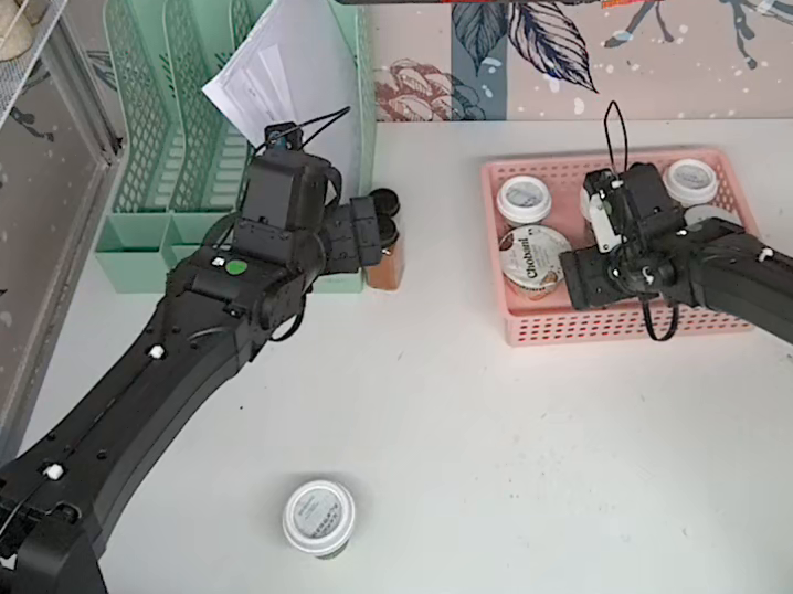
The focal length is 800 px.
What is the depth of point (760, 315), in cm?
64.0
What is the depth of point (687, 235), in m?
0.735
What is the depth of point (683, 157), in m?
1.099
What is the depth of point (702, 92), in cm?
124.5
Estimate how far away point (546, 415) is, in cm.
94.1
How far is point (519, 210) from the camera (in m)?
1.050
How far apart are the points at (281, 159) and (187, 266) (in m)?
0.113
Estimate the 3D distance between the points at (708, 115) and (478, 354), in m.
0.567
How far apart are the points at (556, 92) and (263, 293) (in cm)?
75.8
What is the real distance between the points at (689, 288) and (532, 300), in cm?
34.2
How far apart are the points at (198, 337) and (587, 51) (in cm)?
82.2
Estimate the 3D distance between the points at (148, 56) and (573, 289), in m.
0.695
